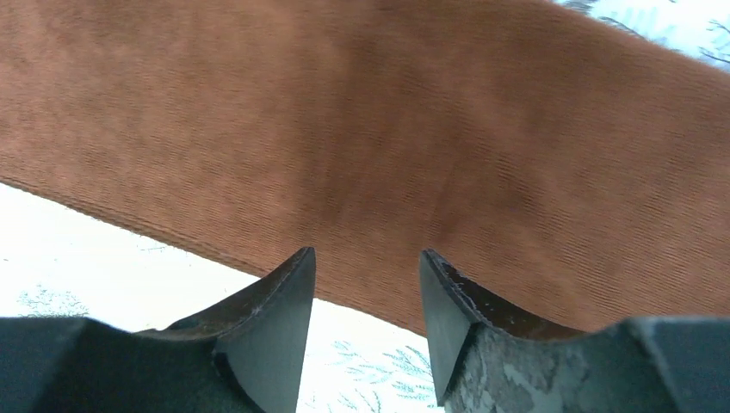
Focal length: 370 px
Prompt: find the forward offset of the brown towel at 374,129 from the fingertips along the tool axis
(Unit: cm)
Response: 3.8

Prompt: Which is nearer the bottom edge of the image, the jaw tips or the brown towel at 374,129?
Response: the jaw tips

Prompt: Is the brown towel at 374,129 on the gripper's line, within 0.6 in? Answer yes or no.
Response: no

